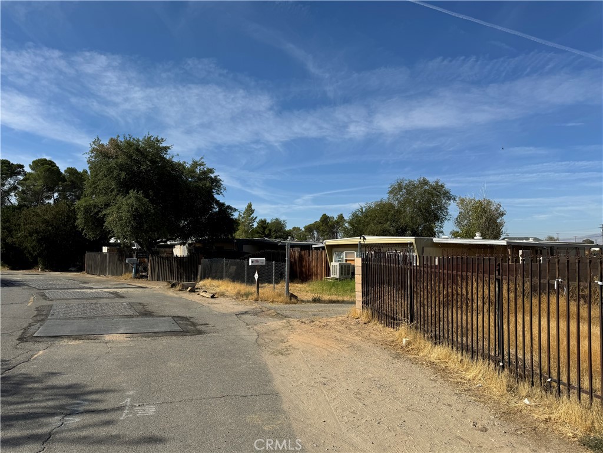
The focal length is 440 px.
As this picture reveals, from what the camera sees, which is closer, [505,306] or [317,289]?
[505,306]

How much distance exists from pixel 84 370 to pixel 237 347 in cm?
284

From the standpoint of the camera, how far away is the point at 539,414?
4.71 m

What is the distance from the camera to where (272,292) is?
58.7 feet

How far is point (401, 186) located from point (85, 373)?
45502 millimetres

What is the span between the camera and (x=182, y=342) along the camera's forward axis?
348 inches

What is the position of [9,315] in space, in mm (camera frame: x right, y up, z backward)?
(-8202, -2491, -12242)

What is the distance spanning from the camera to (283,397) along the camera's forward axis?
5.52 m

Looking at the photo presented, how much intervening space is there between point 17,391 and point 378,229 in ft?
140

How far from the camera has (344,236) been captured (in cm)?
5941

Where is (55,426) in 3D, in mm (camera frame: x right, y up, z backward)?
(-2531, -2047, -4473)

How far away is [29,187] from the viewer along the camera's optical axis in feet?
193

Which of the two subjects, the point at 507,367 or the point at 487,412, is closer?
the point at 487,412

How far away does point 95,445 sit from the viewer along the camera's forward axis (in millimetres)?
4047

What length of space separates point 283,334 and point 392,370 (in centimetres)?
378

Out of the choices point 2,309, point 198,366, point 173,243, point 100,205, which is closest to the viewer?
point 198,366

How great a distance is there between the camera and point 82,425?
14.8 ft

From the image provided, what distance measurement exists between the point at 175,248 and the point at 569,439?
40971mm

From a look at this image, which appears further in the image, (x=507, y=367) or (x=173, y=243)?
(x=173, y=243)

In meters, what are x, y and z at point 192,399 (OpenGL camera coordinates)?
(-1.34, -2.12, -5.35)

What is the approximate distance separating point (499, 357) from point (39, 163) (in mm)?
69444

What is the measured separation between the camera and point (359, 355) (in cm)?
765

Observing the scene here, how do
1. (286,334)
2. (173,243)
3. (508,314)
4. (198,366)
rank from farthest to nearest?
(173,243) > (286,334) > (198,366) > (508,314)
